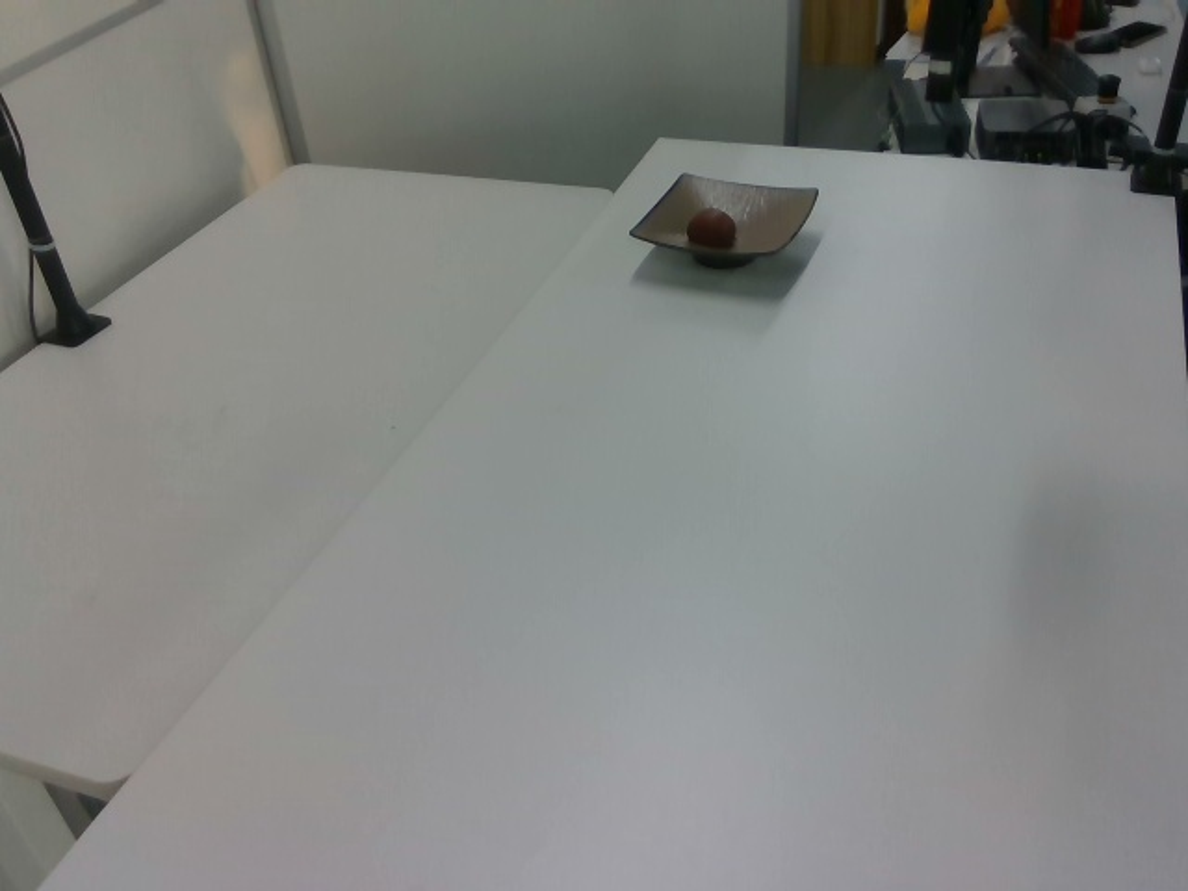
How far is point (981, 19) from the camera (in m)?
0.981
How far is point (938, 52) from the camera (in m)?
0.901
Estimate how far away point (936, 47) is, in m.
0.899
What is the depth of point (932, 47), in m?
0.900
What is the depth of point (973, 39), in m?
0.994
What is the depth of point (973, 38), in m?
0.993
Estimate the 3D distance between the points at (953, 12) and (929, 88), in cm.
6.9
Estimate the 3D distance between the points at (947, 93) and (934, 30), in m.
0.052
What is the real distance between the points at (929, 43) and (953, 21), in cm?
2.4
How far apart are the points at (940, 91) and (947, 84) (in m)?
0.009
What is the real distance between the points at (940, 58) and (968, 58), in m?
0.106
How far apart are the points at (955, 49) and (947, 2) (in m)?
0.036
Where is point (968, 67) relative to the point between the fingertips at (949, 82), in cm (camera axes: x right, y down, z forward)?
2.5, -2.2, 2.8
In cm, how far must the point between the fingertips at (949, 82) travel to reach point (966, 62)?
4.4
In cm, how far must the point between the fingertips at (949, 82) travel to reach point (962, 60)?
4.4
